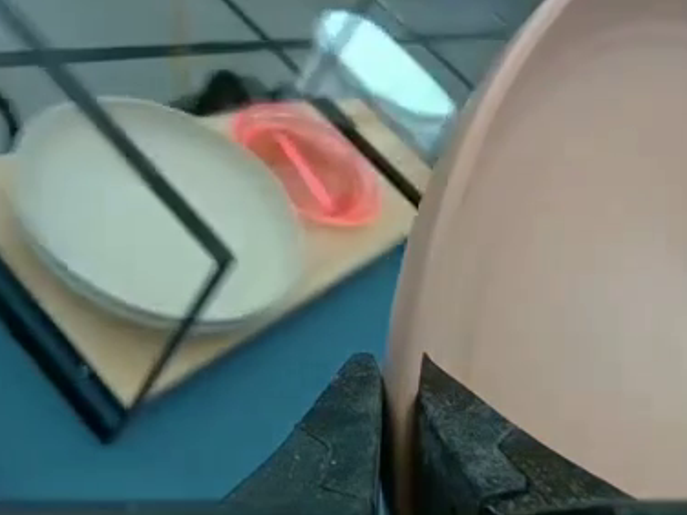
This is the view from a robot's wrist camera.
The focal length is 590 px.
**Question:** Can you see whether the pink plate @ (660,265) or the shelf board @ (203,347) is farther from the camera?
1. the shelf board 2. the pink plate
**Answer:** 1. the shelf board

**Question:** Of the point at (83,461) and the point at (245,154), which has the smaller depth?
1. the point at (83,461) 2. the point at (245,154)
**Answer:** 1. the point at (83,461)

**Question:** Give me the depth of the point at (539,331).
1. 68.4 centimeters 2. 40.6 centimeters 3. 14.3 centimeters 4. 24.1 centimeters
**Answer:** 3. 14.3 centimeters

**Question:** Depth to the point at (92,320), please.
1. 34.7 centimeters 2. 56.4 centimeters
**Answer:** 1. 34.7 centimeters

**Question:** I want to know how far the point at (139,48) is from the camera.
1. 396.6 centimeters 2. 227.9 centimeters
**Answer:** 2. 227.9 centimeters

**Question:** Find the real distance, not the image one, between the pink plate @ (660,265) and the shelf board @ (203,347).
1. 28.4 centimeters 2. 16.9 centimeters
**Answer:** 1. 28.4 centimeters

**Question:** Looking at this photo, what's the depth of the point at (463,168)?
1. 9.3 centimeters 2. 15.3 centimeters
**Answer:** 1. 9.3 centimeters

